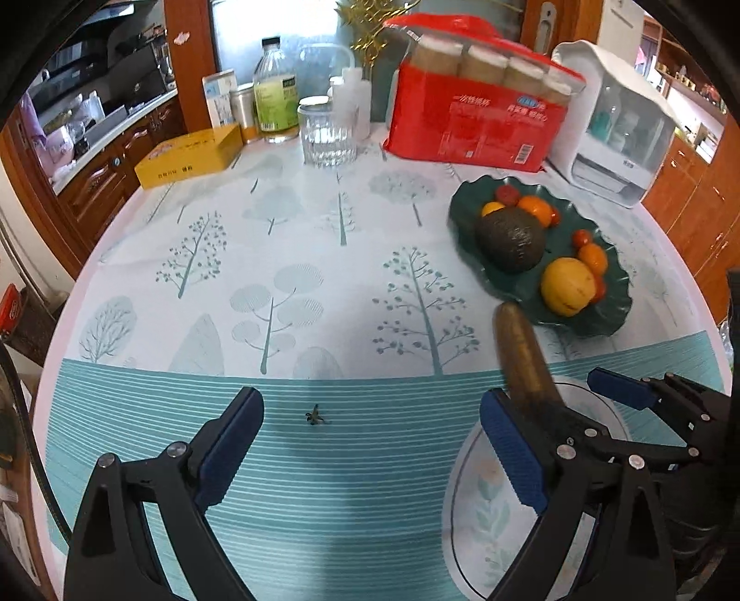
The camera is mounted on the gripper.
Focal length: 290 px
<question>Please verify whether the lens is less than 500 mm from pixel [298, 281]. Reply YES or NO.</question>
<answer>YES</answer>
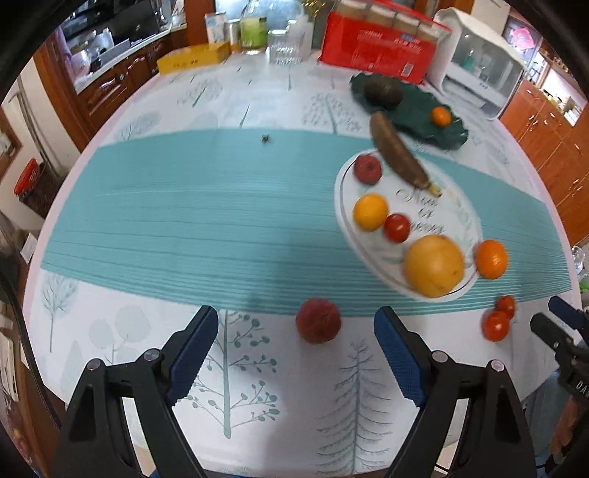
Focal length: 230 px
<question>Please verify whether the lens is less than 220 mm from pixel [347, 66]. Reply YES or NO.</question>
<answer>NO</answer>
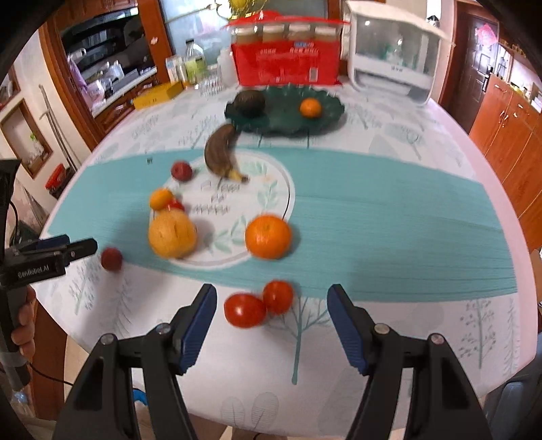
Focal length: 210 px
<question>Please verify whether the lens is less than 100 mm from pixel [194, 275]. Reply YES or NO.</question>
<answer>NO</answer>
